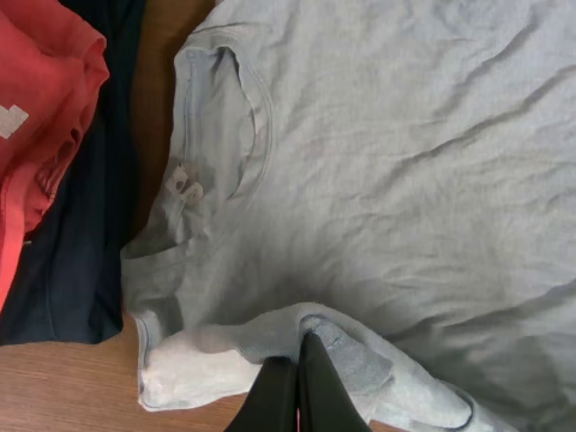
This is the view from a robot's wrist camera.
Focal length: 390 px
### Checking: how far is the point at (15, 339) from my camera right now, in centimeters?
Approximately 22.7 centimetres.

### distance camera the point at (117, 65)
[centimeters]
Approximately 27.6 centimetres.

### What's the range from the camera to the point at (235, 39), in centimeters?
Approximately 29.8 centimetres.

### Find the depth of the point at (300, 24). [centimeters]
Approximately 31.3 centimetres.

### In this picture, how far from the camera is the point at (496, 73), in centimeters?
Approximately 31.7 centimetres.

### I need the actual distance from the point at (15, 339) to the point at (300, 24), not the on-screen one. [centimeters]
Approximately 29.3 centimetres.

